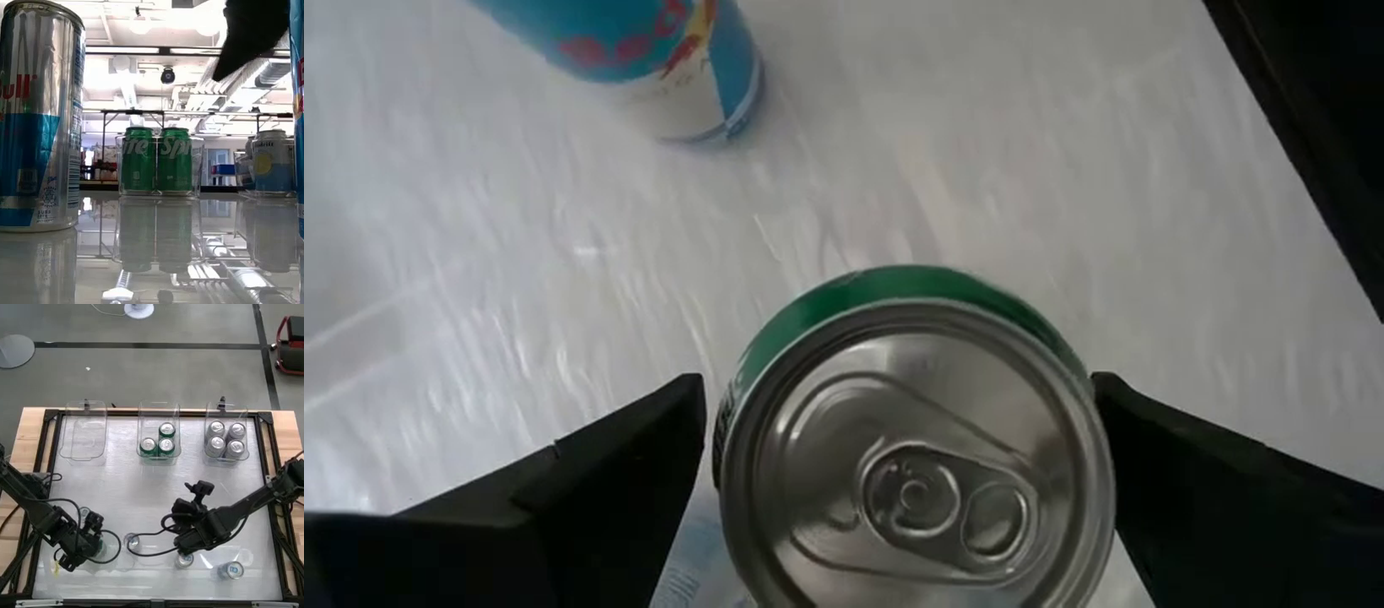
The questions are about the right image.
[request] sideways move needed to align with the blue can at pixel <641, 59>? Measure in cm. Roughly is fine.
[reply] 6 left
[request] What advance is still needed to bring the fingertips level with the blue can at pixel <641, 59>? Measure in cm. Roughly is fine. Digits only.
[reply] 5
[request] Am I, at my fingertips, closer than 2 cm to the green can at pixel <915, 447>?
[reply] no
